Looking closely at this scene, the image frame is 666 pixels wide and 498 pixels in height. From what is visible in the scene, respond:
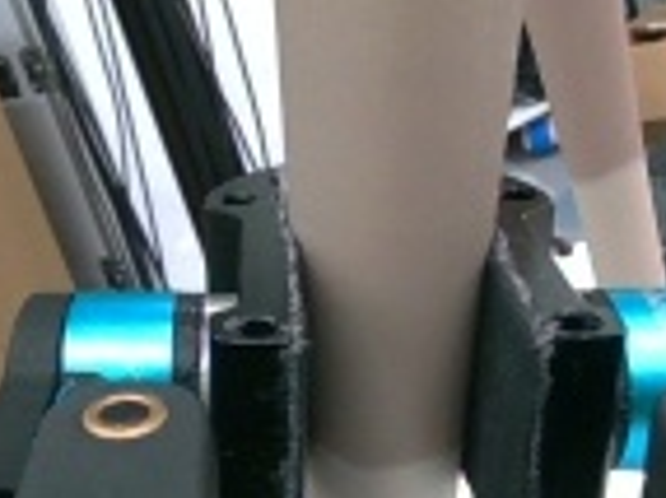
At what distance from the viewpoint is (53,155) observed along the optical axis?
2.162 metres

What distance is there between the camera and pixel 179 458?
6.3 cm

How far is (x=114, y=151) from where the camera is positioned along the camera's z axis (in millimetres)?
1512

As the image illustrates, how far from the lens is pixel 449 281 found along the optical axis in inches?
3.42

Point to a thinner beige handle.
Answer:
(598, 11)

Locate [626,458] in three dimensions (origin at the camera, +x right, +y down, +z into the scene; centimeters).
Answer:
(2.3, 1.7, 8.3)

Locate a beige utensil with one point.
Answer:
(407, 11)

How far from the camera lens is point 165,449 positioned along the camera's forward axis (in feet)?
0.210

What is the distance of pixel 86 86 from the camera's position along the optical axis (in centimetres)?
145.7

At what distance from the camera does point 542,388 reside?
8.0cm

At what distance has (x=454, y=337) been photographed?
0.091 metres

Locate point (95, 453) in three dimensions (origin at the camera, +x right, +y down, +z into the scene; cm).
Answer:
(-1.5, 1.3, 6.3)

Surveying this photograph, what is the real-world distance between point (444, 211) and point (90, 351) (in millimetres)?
31
